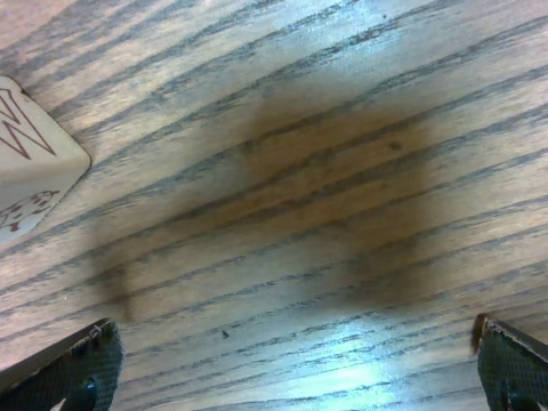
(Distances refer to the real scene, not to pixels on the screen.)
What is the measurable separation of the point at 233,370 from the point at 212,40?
0.294 ft

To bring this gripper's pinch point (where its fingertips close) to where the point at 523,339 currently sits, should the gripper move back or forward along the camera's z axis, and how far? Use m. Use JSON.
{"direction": "back", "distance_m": 0.019}

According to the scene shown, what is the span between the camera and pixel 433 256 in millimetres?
93

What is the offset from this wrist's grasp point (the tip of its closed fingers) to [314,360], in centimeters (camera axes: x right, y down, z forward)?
(0.6, 1.0, 1.0)

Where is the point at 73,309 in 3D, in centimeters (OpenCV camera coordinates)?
(-5.8, 3.0, 11.1)

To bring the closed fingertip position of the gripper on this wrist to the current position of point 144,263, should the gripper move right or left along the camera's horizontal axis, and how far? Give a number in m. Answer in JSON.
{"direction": "left", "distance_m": 0.042}

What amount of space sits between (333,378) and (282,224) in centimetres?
4.8

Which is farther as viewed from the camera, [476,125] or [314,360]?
[314,360]

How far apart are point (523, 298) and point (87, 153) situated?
4.73 inches

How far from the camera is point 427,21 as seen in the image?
8.1cm

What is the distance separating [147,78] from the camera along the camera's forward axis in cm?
9.3

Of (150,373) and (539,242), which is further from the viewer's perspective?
(150,373)

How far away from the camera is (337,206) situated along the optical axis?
0.307 ft

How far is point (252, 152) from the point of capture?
93 millimetres

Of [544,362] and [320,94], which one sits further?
[320,94]

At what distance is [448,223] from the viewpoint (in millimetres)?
90

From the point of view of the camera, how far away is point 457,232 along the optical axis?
91 millimetres

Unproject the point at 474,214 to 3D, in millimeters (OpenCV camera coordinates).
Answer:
(50, 2, 89)

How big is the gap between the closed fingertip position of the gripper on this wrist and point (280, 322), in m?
0.01

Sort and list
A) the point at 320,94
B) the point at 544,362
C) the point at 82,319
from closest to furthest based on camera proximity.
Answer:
1. the point at 544,362
2. the point at 320,94
3. the point at 82,319

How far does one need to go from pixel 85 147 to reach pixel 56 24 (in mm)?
30

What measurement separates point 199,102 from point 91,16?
0.106 feet

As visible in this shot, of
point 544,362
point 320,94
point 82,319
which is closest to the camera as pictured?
point 544,362

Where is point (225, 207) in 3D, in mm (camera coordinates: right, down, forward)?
(-12, 0, 98)

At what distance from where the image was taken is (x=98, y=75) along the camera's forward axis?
9.4 cm

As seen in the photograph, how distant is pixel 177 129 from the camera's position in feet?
0.31

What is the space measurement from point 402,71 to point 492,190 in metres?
0.04
